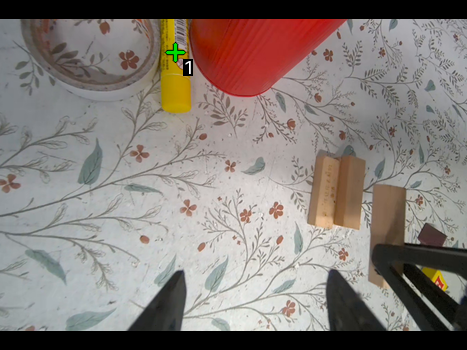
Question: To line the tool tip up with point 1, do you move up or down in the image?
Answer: Shift up.

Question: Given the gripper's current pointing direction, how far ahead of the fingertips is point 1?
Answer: I'd say 6.2 inches.

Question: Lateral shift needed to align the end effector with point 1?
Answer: 2.6 inches left or so.

